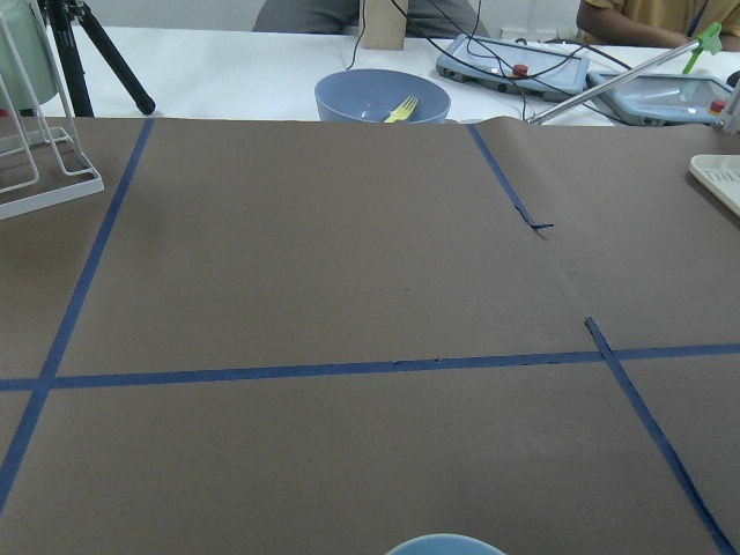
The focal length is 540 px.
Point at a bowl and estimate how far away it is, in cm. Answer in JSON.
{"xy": [355, 95], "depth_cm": 82.8}
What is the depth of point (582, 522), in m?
0.311
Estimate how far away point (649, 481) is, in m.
0.334
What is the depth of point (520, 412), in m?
0.366
